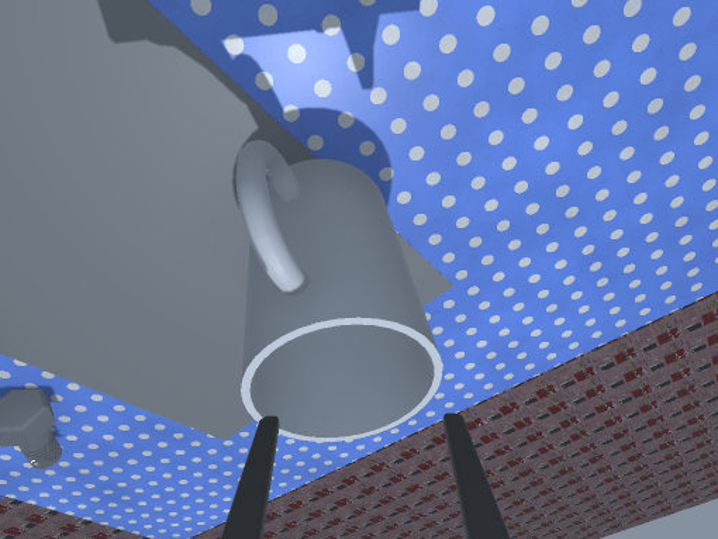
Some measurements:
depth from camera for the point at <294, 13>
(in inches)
7.0 inches

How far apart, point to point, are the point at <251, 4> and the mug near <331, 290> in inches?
4.6 inches

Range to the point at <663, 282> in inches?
12.4 inches

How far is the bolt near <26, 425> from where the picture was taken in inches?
10.7 inches

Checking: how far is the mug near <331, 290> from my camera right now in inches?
5.8 inches

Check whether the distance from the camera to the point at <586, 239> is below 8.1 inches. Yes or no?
no

